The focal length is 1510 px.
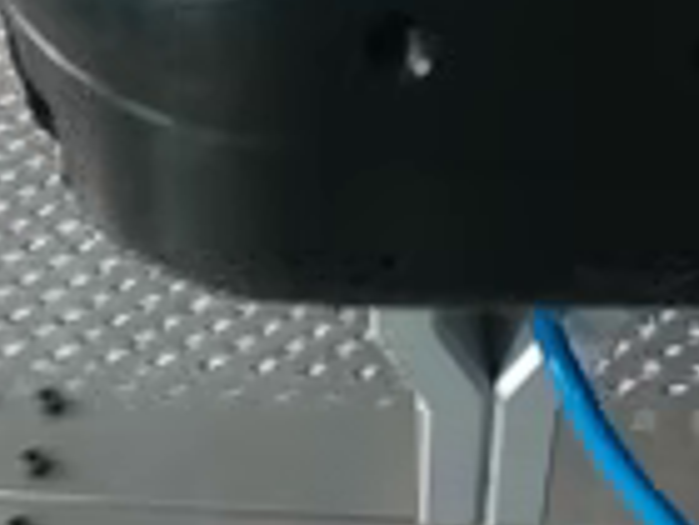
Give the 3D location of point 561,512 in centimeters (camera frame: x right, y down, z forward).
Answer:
(7.7, 9.0, 53.9)

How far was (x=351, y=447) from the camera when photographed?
560 millimetres

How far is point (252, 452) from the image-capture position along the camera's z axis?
21.90 inches

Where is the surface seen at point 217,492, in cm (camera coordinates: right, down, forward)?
(-4.8, 8.3, 54.3)

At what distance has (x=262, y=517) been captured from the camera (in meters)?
0.54

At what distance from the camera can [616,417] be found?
57.4 centimetres

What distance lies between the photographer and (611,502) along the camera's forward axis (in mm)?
543

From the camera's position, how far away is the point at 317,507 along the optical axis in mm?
539

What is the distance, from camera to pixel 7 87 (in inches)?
27.86

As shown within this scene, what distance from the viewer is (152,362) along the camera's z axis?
0.59m

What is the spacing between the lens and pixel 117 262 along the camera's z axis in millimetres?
627

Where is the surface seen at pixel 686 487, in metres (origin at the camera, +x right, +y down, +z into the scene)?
(0.124, 0.082, 0.549)
